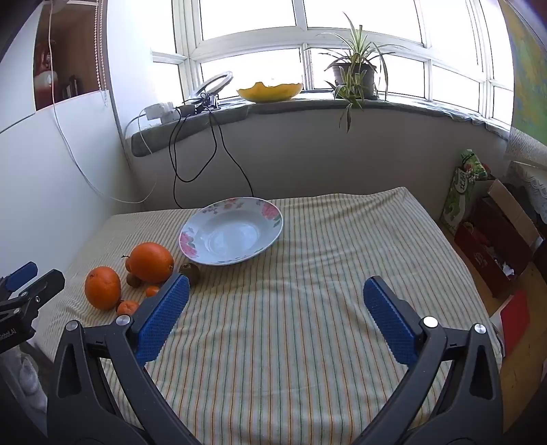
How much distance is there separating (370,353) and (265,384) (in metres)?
0.114

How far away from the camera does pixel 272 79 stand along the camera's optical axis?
111.3cm

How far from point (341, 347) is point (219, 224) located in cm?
29.6

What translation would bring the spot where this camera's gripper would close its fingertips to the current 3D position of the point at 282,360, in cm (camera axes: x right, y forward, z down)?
(0.7, 5.4, 11.5)

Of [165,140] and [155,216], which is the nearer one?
[155,216]

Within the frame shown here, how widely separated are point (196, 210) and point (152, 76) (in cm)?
71.2

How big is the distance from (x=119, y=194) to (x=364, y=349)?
750 mm

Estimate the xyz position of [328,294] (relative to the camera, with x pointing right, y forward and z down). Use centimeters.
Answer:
(6.8, 24.6, 9.9)

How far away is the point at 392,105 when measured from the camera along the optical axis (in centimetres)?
47.3

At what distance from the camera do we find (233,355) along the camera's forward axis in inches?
7.53

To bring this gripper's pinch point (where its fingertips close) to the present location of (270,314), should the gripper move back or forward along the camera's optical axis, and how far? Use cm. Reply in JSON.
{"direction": "forward", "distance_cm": 10.4}

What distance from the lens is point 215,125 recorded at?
53.2 centimetres

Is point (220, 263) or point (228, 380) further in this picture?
point (220, 263)

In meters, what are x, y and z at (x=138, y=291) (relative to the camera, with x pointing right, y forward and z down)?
(-0.219, 0.272, 0.122)

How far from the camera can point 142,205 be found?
2.218ft

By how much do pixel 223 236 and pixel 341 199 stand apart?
244 mm

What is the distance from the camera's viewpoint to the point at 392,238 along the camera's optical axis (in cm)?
31.1

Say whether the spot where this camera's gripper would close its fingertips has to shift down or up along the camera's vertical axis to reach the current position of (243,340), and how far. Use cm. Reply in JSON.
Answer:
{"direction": "down", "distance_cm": 10.4}

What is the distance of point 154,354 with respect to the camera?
2.46 inches

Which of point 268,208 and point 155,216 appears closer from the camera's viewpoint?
point 268,208

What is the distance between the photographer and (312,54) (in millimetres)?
988

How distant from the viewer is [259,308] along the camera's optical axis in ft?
0.795

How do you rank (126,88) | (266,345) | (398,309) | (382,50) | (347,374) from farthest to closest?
(382,50) > (126,88) > (266,345) > (347,374) > (398,309)

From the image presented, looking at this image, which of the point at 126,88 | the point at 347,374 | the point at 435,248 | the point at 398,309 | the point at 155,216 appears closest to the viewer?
the point at 398,309

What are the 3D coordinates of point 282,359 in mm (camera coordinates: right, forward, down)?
(9, 184, 150)

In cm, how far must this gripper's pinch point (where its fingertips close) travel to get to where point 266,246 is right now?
16.0

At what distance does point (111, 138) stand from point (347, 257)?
2.465 ft
